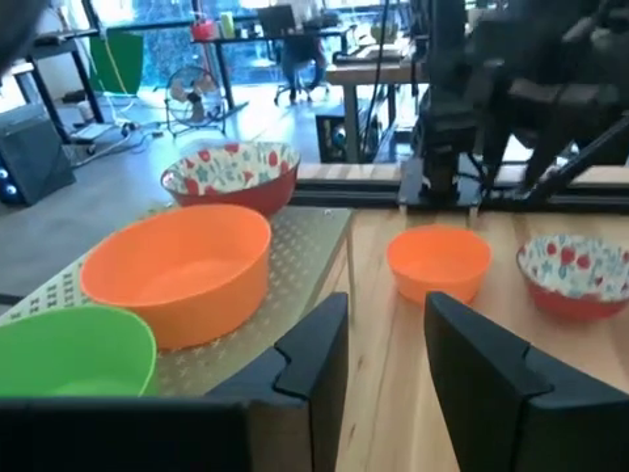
I'm checking: point [329, 176] further than 1.4m from the camera? Format: JSON -> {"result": false}
Find the depth of point [433, 428]. (Unit: meters) Format: JSON -> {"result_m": 0.34}
point [115, 66] or point [42, 345] nearer to camera
Format: JSON -> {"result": "point [42, 345]"}
Checking: how far is point [85, 37] from my camera right now (meters)? Format: JSON -> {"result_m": 4.27}
What's the camera depth reading for point [74, 205] (meters)? Format: JSON -> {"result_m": 3.00}
How distant is point [329, 176] from point [74, 205] (meters)? Format: JSON -> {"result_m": 2.75}
What's the distance from my viewpoint to point [279, 104] (meters)? Format: JSON -> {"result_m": 4.27}
